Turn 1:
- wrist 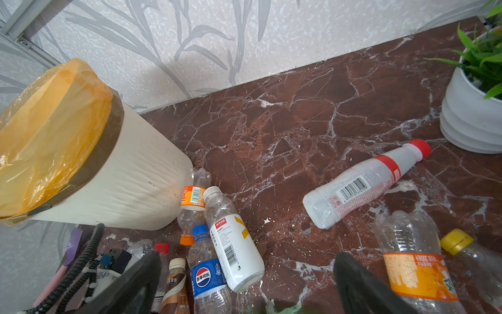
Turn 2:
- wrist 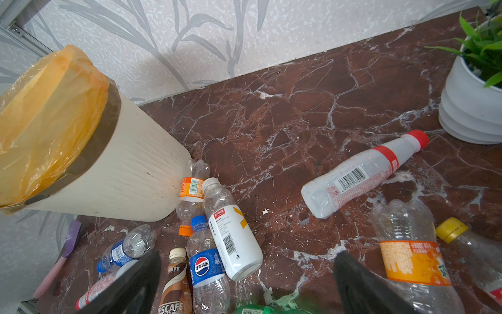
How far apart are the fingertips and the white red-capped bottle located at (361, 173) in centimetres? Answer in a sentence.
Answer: The straight-line distance between the gripper tips and the white red-capped bottle located at (361, 173) is 24.1 cm.
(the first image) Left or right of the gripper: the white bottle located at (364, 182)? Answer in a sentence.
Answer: To line up with the white bottle located at (364, 182), the gripper must shift right.
